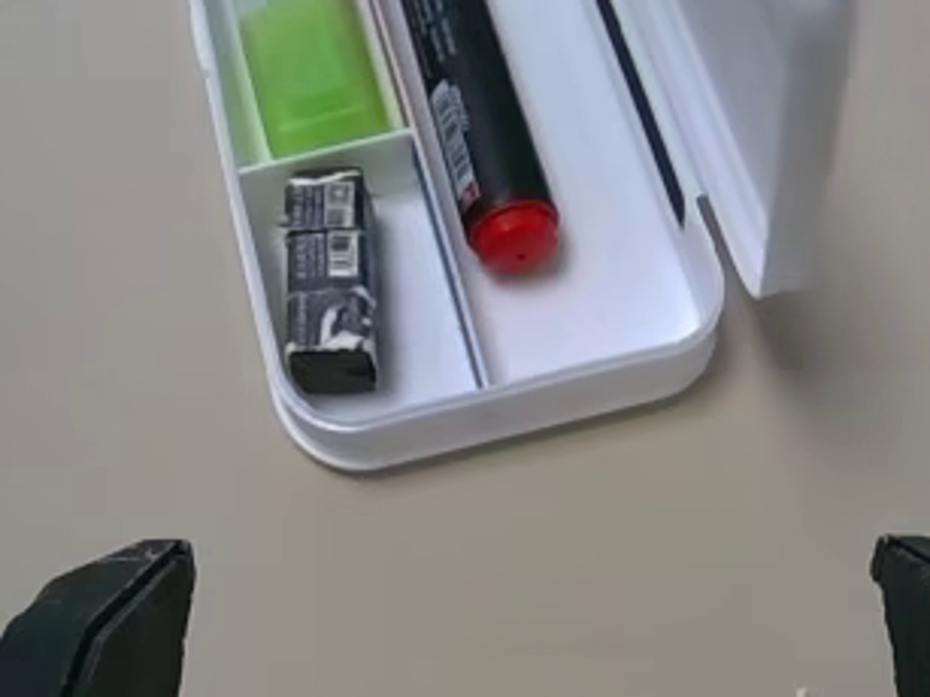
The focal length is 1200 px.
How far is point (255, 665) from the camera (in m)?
0.211
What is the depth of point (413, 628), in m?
0.213
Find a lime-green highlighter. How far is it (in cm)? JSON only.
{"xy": [316, 89], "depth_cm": 24.3}
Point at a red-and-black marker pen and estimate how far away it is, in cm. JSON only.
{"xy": [510, 219], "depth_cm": 22.7}
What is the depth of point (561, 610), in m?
0.212
